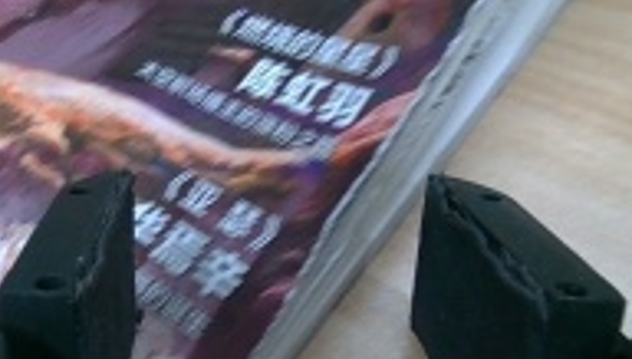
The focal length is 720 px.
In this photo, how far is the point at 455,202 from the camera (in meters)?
0.090

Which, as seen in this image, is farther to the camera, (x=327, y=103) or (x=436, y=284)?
(x=327, y=103)

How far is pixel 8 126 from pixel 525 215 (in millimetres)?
96

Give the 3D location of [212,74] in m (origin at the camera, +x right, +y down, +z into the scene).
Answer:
(-0.020, -0.020, 0.133)

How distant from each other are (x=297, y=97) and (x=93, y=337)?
67 mm

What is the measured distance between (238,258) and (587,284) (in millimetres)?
56

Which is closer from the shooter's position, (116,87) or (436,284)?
(436,284)

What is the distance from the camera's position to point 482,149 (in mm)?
132

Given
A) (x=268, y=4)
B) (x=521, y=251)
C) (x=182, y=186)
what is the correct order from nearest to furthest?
(x=521, y=251) < (x=182, y=186) < (x=268, y=4)

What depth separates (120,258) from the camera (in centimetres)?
8.6

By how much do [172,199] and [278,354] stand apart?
0.104ft

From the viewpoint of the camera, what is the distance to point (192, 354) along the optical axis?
0.107 m

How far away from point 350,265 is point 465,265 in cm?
3.7

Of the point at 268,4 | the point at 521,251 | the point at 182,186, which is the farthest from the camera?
the point at 268,4

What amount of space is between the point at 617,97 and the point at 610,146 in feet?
0.036

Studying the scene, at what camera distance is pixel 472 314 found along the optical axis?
8.3 cm

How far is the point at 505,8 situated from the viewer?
0.459 ft

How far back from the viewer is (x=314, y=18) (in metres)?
0.138

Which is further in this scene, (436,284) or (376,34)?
(376,34)

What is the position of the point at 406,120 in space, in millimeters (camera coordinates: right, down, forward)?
(14, -10, 122)

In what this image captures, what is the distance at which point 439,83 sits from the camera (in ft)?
0.417

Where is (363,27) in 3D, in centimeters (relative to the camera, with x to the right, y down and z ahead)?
(0.8, -2.7, 13.4)

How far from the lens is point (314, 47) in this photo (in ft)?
0.438
